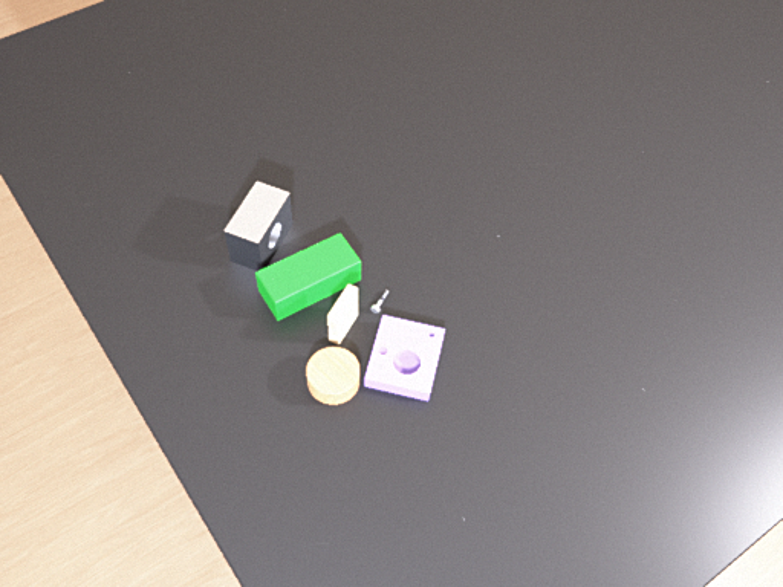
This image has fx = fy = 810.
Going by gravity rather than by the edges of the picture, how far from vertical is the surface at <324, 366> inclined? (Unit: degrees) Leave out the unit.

90

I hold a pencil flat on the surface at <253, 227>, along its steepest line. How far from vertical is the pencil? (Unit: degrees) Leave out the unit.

90

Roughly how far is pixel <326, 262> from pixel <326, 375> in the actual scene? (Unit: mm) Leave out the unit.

125

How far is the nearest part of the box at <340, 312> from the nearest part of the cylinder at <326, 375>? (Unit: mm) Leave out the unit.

15

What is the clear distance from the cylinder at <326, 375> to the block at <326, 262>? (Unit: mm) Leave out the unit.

63

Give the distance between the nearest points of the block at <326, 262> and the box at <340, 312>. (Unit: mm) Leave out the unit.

26

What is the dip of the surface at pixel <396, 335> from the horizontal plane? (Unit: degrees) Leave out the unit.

0

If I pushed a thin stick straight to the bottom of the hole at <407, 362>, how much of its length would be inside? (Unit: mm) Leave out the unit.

12

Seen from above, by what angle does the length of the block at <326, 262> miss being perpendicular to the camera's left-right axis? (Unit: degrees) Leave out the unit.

54

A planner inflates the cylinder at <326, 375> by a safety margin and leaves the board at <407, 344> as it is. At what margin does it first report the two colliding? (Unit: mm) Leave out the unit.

6

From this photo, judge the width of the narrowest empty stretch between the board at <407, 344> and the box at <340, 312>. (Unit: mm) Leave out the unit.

28

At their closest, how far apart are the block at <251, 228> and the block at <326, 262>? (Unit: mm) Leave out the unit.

18

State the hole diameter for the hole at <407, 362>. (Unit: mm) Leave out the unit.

28

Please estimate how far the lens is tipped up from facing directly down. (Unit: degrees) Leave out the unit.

33

